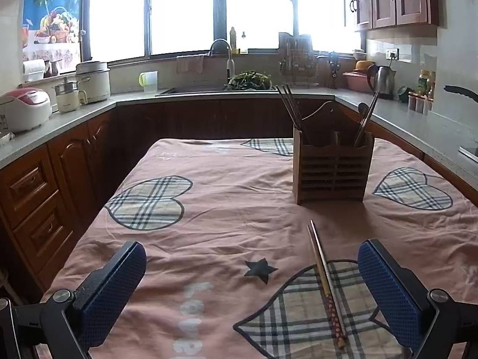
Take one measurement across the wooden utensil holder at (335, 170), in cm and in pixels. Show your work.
Actual size ≈ 13.3 cm
Edges: (332, 199), (333, 130)
Apparent size = √((333 − 332)² + (199 − 130)²) = 69 px
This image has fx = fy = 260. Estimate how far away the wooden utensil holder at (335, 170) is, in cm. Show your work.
Distance = focal length × actual size ÷ apparent size = 260 × 13.3 ÷ 69 = 50.1 cm
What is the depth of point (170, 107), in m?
1.544
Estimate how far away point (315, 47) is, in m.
2.085
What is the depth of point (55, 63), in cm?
148.1
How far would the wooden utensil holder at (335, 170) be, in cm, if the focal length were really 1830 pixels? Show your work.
Distance = focal length × actual size ÷ apparent size = 1830 × 13.3 ÷ 69 = 352.7 cm
